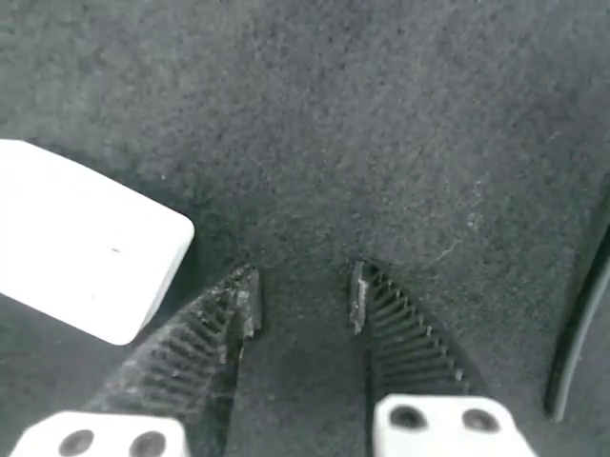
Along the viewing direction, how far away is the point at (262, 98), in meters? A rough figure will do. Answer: Approx. 0.11 m
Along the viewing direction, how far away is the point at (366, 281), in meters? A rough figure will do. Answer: Approx. 0.11 m
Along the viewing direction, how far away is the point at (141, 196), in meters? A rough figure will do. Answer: Approx. 0.11 m
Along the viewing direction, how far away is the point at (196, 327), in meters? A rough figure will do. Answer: Approx. 0.09 m
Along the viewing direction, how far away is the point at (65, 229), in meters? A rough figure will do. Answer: Approx. 0.09 m
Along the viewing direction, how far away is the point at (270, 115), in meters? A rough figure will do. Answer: Approx. 0.11 m
